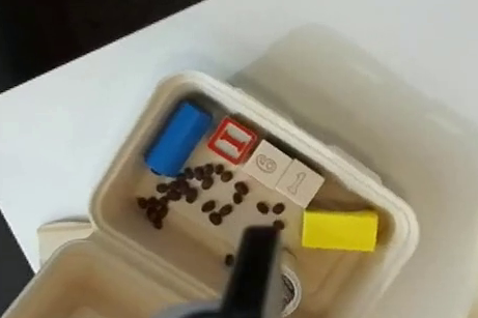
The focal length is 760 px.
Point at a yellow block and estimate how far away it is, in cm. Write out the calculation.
Location: (339, 229)
Opposite edges: (302, 227), (377, 232)
Span in the image = √((377 − 302)² + (232 − 227)²) = 75 px
True span ≈ 6.2 cm
Distance = focal length × true span / span in the image = 760 × 6.2 / 75 = 62.8 cm
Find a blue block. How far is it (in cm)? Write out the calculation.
Location: (177, 138)
Opposite edges: (155, 174), (200, 107)
Span in the image = √((200 − 155)² + (174 − 107)²) = 81 px
True span ≈ 6.6 cm
Distance = focal length × true span / span in the image = 760 × 6.6 / 81 = 61.9 cm
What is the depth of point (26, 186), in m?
0.642
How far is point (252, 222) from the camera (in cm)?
65.0
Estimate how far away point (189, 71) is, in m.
0.589
